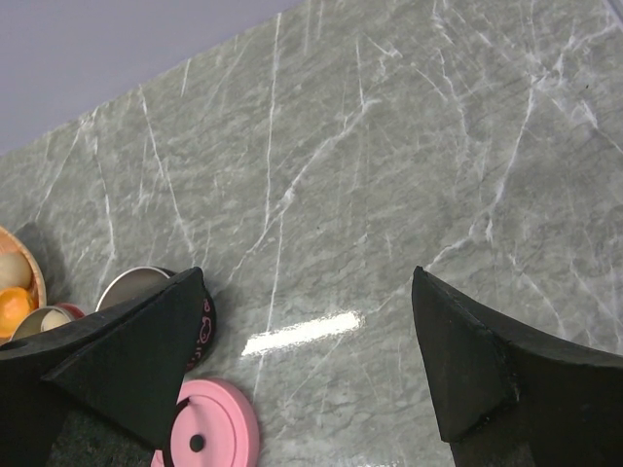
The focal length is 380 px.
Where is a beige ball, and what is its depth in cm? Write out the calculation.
Position in the image: (16, 272)
Opposite edges: (16, 252), (16, 286)
Size in pixels = 286 - 252 = 34 px
Real size ≈ 4.6 cm
Distance from the camera = focal length * real size / size in pixels = 380 * 4.6 / 34 = 51.4 cm
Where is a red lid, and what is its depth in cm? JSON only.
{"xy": [215, 433], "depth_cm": 38.1}
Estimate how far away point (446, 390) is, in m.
0.106
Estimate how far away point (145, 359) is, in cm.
10.0
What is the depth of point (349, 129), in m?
0.439
